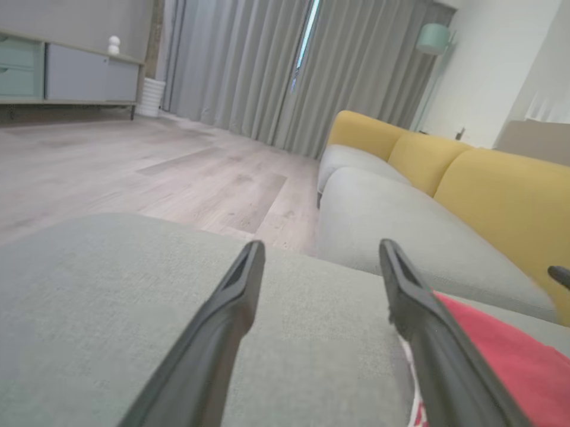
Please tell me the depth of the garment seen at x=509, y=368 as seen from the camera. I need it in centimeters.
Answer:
It's about 22.2 centimeters away.
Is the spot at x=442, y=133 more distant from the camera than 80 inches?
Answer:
yes
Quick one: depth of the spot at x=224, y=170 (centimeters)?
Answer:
The spot at x=224, y=170 sits about 209.2 centimeters away.
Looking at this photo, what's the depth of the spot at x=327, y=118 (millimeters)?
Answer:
Approximately 3560 millimeters.
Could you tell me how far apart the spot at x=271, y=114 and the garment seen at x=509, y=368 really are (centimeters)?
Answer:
367.7 centimeters
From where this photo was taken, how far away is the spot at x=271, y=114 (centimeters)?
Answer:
Estimated at 362.6 centimeters.
